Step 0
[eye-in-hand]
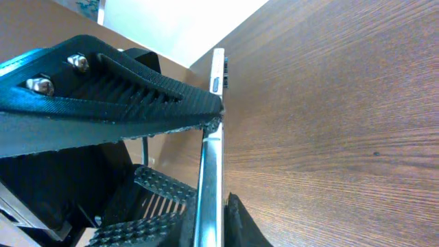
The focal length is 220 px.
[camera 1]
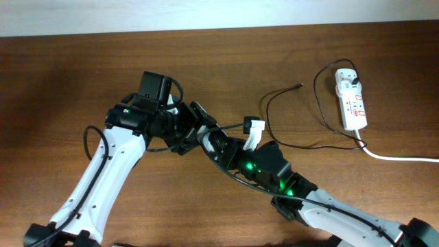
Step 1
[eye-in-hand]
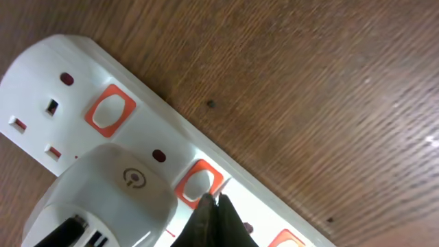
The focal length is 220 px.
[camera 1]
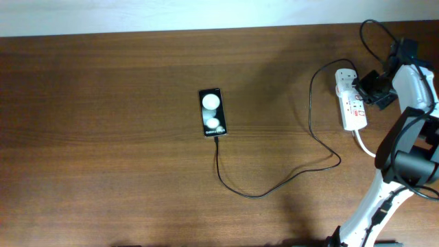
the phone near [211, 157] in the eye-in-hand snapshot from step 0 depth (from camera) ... 85 mm.
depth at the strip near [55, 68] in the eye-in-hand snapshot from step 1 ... 104 mm.
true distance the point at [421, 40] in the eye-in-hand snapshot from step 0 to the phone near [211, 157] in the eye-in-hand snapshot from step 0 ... 279 mm.
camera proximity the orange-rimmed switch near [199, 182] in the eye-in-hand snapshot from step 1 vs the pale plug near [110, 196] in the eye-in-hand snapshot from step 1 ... The pale plug.
